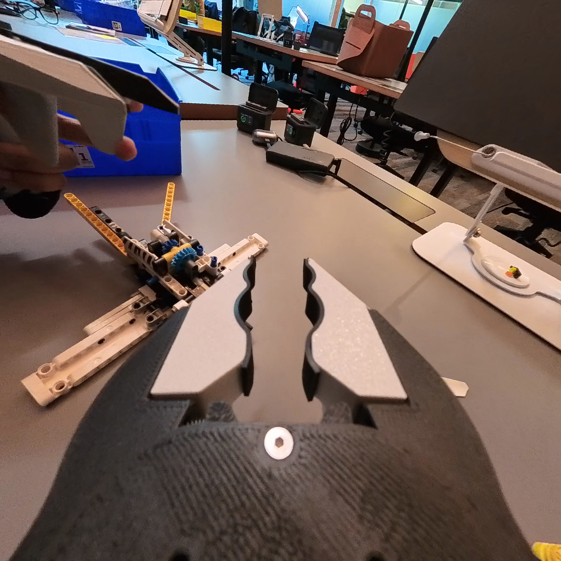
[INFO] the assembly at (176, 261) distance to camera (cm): 18
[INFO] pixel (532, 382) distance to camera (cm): 23
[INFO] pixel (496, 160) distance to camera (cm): 23
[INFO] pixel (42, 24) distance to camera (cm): 93
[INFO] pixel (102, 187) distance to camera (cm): 32
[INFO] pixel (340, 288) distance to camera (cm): 11
